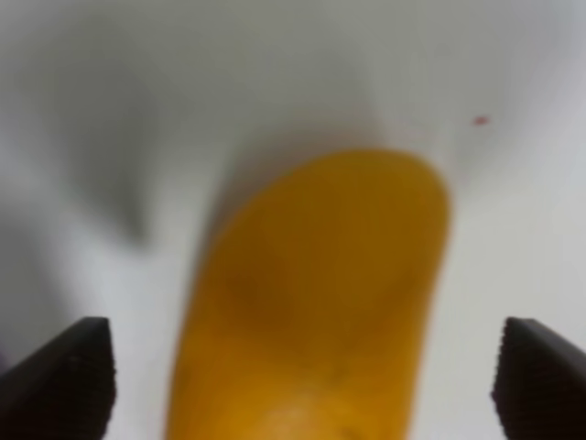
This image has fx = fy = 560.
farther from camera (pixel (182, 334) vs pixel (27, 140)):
Pixel (182, 334)
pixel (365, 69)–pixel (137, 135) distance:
2.5 inches
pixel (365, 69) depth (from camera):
5.9 inches
